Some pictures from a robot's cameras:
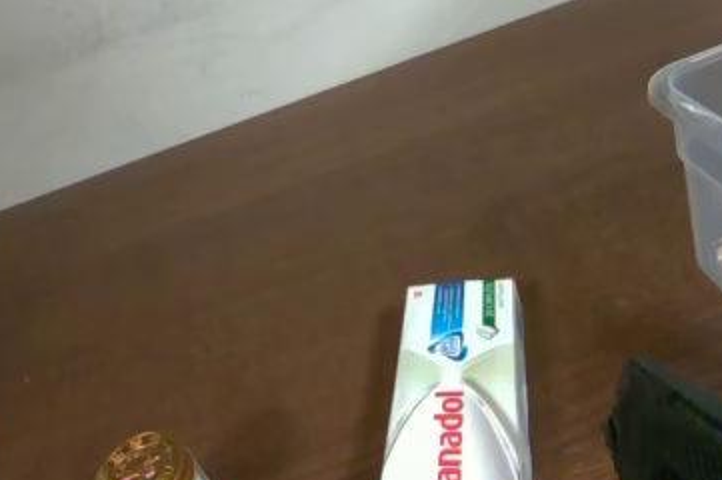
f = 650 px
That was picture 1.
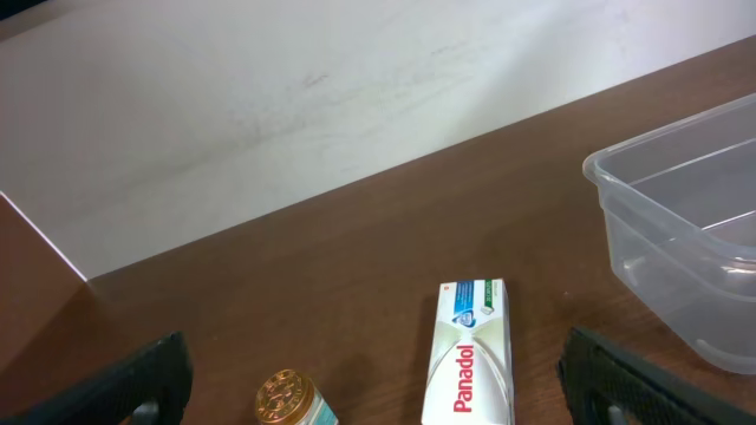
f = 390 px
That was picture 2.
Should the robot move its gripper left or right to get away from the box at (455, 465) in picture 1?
left
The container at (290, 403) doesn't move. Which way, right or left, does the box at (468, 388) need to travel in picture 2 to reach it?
left
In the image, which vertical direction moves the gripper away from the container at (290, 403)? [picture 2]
up
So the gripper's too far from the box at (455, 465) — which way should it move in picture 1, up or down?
down
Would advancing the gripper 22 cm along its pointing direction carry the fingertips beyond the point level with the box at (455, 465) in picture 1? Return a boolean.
True
